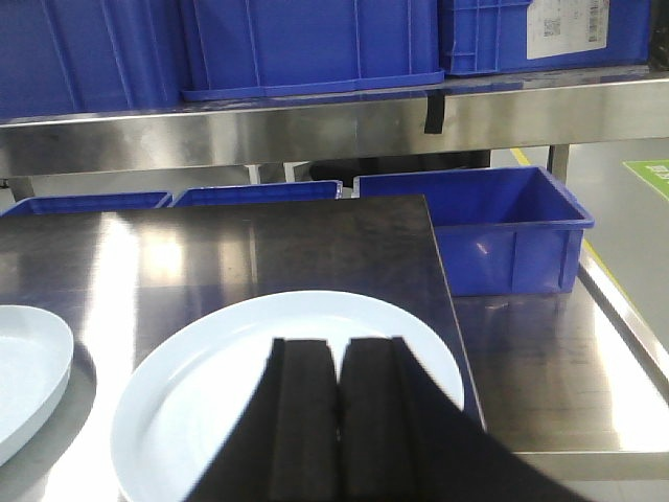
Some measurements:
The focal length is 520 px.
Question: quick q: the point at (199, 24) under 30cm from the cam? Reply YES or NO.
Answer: NO

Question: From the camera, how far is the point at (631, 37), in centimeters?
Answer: 66.5cm

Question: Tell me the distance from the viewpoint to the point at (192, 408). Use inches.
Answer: 11.5in

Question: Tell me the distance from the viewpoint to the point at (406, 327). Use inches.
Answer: 13.0in

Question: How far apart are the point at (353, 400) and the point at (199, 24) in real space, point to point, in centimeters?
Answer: 70.0cm

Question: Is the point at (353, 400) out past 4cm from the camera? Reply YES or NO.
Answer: YES

